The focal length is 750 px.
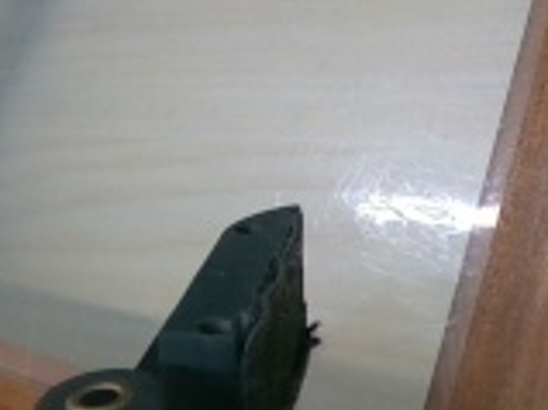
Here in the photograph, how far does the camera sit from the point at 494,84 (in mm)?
164

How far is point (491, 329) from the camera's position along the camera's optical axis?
8.4 centimetres

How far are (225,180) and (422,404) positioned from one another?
0.09m

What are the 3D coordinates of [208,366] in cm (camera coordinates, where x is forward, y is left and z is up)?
(7.3, 0.6, -1.5)

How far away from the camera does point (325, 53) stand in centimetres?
20.0

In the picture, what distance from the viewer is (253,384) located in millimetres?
76

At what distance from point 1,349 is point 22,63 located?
0.365 ft

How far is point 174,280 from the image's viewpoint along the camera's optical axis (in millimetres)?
199

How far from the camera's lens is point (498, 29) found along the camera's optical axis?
17.0 cm

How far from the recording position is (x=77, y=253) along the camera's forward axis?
22.6cm

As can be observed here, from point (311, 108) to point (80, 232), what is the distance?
3.16 inches

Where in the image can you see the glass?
(191,77)

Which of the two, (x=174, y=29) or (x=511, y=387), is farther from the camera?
(x=174, y=29)

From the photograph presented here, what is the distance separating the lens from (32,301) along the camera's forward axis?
23.0 cm

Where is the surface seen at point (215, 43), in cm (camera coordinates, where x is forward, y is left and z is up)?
(22.9, 1.6, 4.8)

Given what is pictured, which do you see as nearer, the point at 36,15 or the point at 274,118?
the point at 274,118

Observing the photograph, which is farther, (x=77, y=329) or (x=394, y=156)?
(x=77, y=329)

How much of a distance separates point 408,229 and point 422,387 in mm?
36
